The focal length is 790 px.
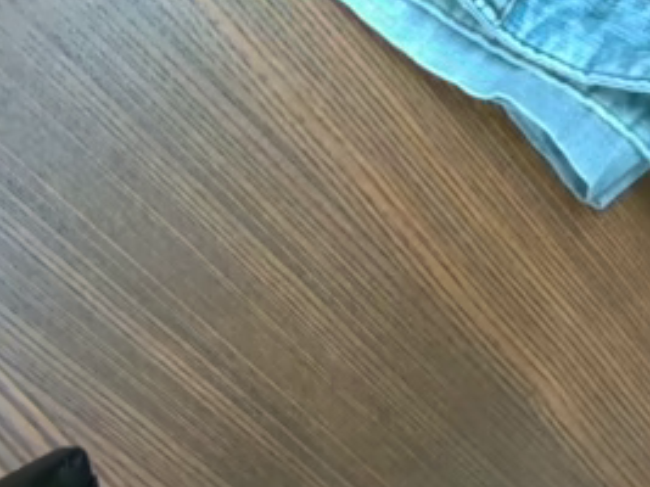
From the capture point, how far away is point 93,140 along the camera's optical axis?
0.919 feet

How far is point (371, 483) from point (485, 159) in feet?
0.417

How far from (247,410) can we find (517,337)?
102mm

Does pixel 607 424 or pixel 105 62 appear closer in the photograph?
pixel 105 62

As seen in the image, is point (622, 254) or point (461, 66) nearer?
point (461, 66)

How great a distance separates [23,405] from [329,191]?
0.403ft

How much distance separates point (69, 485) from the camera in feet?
0.320

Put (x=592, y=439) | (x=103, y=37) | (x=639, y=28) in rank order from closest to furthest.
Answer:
(x=639, y=28) < (x=103, y=37) < (x=592, y=439)

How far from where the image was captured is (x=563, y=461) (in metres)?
0.302

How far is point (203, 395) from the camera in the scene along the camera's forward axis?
29.1cm

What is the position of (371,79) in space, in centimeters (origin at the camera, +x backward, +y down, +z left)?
(-28.3, -5.9, -1.7)

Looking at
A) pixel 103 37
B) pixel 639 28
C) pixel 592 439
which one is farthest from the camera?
pixel 592 439

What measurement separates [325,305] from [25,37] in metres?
0.131

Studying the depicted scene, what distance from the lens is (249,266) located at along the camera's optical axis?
287 millimetres

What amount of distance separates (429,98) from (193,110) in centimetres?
8.2

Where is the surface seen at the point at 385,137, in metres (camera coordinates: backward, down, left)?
(-0.285, -0.038, -0.022)

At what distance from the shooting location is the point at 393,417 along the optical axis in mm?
296

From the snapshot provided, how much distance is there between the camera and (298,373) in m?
0.292

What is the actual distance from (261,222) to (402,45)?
0.258 feet

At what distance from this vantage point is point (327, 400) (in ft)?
0.964

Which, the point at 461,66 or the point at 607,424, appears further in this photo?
the point at 607,424

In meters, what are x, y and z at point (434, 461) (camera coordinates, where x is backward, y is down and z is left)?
(-0.299, 0.082, -0.042)

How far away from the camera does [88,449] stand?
29.1 cm
